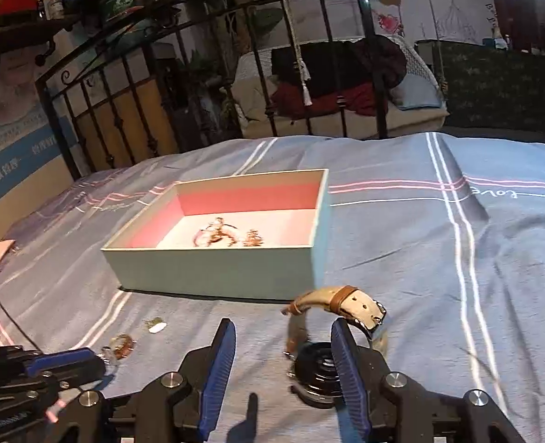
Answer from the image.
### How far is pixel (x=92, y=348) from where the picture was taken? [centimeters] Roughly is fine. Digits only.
20

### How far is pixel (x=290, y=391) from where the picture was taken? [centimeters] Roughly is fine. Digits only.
14

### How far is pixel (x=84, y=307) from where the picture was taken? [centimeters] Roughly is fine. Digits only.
24

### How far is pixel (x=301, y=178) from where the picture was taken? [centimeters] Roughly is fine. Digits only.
32

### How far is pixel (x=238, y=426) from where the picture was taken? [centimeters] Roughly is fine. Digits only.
12

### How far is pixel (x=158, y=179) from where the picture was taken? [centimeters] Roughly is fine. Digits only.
53

